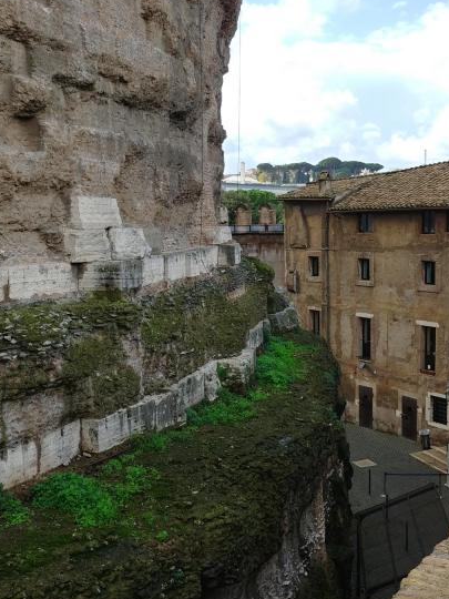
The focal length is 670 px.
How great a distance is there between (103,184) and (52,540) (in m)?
5.04

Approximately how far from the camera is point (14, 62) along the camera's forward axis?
7991mm

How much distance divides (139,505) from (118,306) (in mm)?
2682

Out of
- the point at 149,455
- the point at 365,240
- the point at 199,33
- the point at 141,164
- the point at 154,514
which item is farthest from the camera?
the point at 365,240

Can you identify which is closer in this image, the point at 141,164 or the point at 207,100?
the point at 141,164

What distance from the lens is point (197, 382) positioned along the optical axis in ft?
35.0

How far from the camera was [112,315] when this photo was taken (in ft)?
28.6

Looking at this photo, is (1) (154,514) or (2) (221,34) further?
(2) (221,34)

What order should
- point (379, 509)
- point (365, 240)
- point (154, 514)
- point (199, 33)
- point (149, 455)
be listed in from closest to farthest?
point (154, 514), point (149, 455), point (199, 33), point (379, 509), point (365, 240)

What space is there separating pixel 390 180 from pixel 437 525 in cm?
1398

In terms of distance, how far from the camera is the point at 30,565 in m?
5.97

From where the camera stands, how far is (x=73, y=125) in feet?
29.3

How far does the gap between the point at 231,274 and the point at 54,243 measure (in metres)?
5.82

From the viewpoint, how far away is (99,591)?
5948 millimetres

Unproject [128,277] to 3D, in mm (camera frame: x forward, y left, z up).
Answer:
(9018, 1313, 295)

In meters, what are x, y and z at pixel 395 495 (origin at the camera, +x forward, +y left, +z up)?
(19.51, -4.85, -5.57)

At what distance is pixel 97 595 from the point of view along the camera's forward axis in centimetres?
592

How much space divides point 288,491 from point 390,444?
15960 mm

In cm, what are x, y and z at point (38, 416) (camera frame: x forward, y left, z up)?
(772, 218, -137)

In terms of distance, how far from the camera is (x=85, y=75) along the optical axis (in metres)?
8.94

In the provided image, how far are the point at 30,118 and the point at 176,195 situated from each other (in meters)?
3.94

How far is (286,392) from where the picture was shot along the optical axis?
12039 millimetres

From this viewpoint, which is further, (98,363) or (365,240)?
(365,240)
